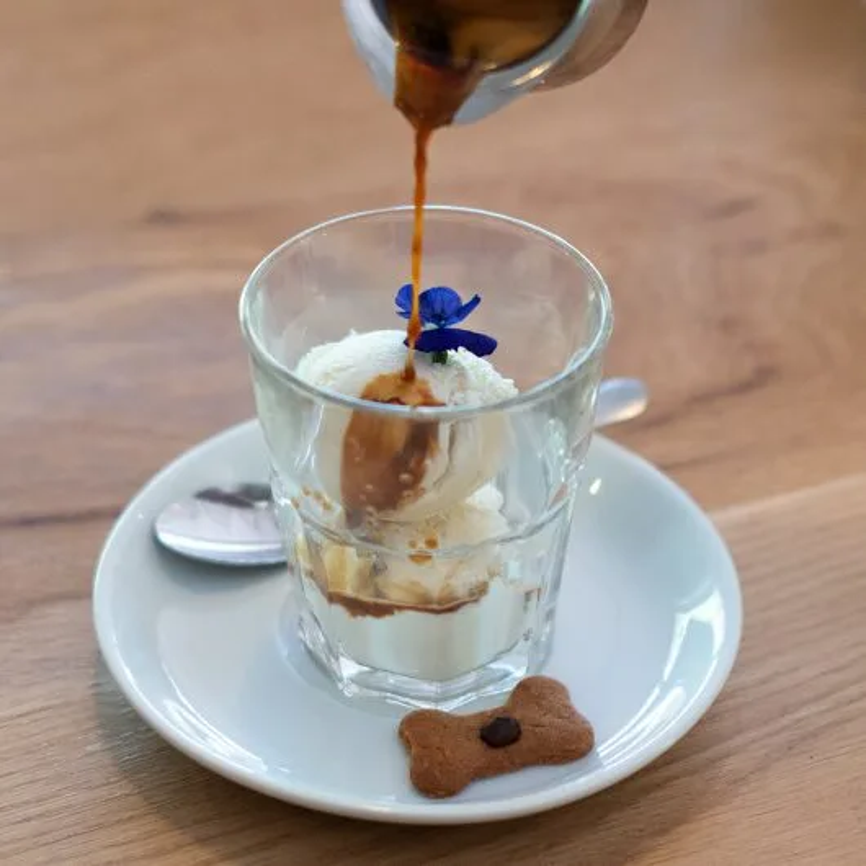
the depth at the bone-shaped biscuit in mm? Answer in a sentence. -> That's 407 millimetres.
the depth at the white ceramic plate in mm? Answer in a sentence. -> That's 414 millimetres.
the depth at the glass cup in mm? Answer in a sentence. -> That's 416 millimetres.
the depth at the glass rim in mm? Answer in a sentence. -> That's 393 millimetres.
the depth at the silver spoon in mm? Answer in a sentence. -> That's 478 millimetres.
the depth at point x=762, y=587 in mm? Answer in a sentence. -> That's 466 millimetres.
